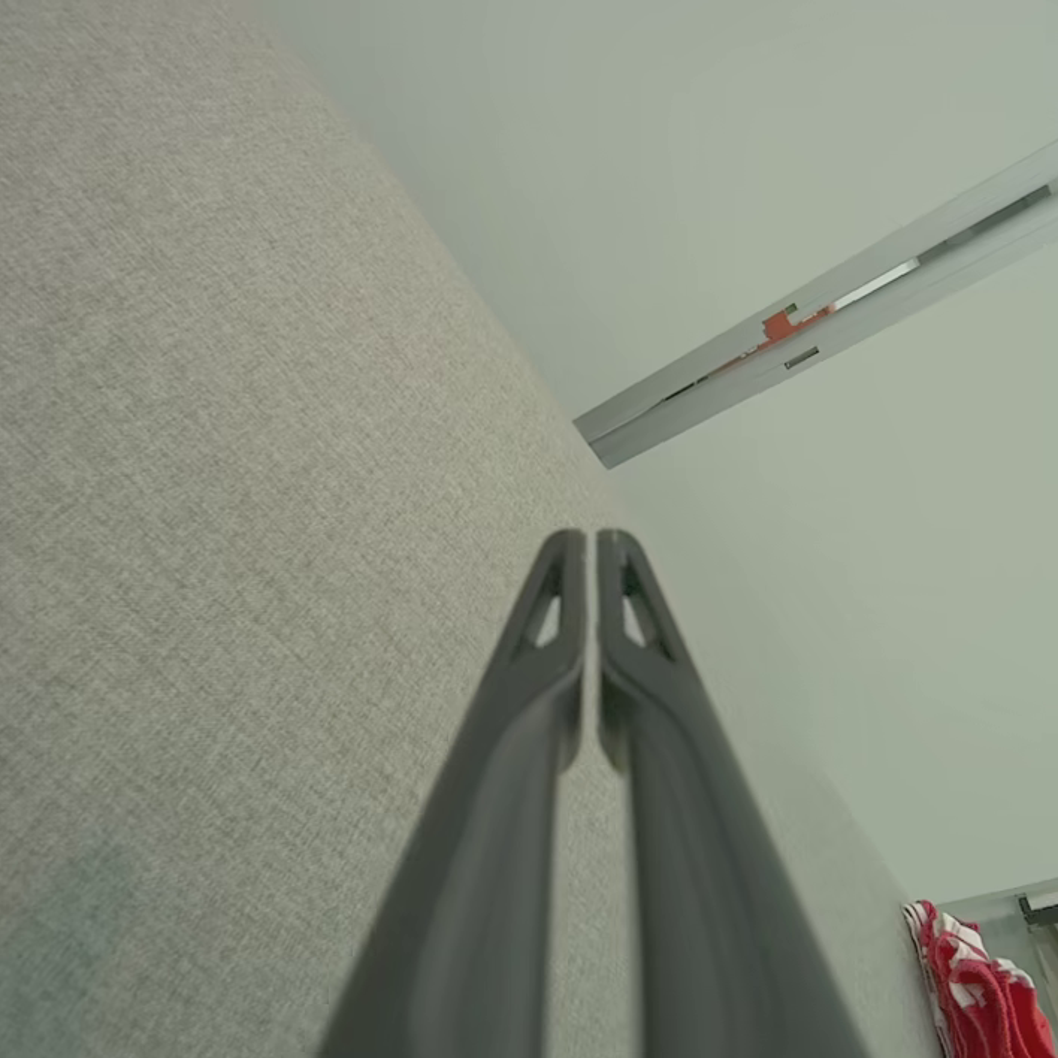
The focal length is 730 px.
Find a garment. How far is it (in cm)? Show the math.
Location: (981, 992)
Endpoints: (935, 1004), (1029, 977)
Apparent size = √((1029 − 935)² + (1004 − 977)²) = 98 px
Actual size ≈ 6.9 cm
Distance from the camera = focal length × actual size / apparent size = 730 × 6.9 / 98 = 51.4 cm
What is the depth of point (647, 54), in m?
0.606
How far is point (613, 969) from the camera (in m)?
0.252
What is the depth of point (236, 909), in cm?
16.3
